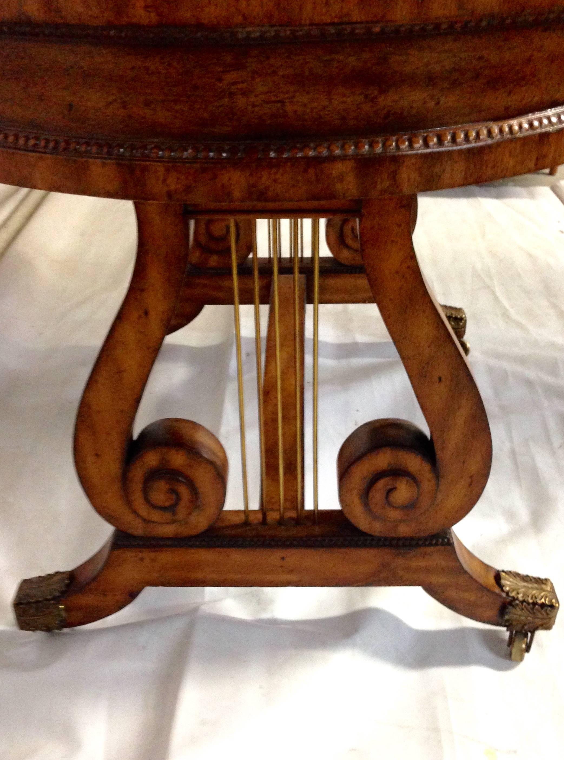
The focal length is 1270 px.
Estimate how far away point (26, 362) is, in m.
2.091
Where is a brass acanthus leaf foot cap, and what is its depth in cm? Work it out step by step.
Location: (42, 602)
Endpoints: (25, 630), (59, 572)
Apparent size = √((59 - 25)² + (630 - 572)²) = 67 px
Real size ≈ 7.7 cm
Depth = focal length × real size / apparent size = 1270 × 7.7 / 67 = 146.0 cm
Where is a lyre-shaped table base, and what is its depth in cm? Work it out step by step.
Location: (371, 459)
Endpoints: (79, 413), (489, 470)
Apparent size = √((489 - 79)² + (470 - 413)²) = 414 px
Real size ≈ 44.9 cm
Depth = focal length × real size / apparent size = 1270 × 44.9 / 414 = 137.7 cm
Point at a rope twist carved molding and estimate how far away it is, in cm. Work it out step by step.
Location: (280, 542)
Endpoints: (114, 542), (451, 542)
Apparent size = 451 - 114 = 337 px
Real size ≈ 37.7 cm
Depth = focal length × real size / apparent size = 1270 × 37.7 / 337 = 142.1 cm
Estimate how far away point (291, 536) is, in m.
1.415
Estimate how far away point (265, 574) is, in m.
1.438
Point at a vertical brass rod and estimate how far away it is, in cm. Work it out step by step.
Location: (238, 365)
Endpoints: (231, 219), (245, 520)
Apparent size = √((245 - 231)² + (520 - 219)²) = 301 px
Real size ≈ 30.4 cm
Depth = focal length × real size / apparent size = 1270 × 30.4 / 301 = 128.3 cm
